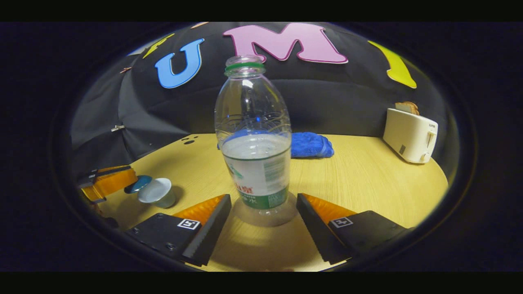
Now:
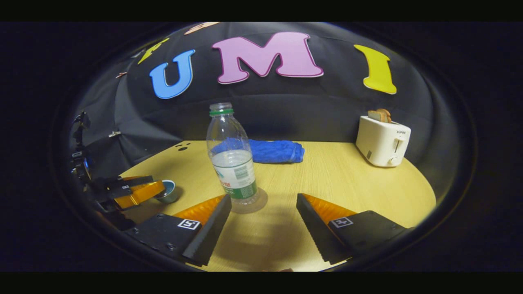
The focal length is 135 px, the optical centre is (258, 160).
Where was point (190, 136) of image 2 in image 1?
[197, 129]
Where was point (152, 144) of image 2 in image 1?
[157, 138]
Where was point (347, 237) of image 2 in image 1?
on the gripper
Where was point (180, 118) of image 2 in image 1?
[187, 108]
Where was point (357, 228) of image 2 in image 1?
on the gripper
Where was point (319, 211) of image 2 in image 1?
on the gripper
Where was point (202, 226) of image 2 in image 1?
on the gripper
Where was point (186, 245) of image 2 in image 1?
on the gripper
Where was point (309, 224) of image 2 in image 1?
on the gripper
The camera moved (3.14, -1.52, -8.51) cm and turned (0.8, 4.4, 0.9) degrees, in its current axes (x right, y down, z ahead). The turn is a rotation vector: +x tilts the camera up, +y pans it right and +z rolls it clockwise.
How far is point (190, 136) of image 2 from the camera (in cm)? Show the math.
Match in image 1: (197, 129)
Lens distortion: too large to triangulate
Estimated depth ≈ 71.0 cm
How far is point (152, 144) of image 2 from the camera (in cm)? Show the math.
Match in image 1: (157, 138)
Lens distortion: too large to triangulate
Estimated depth ≈ 65.9 cm
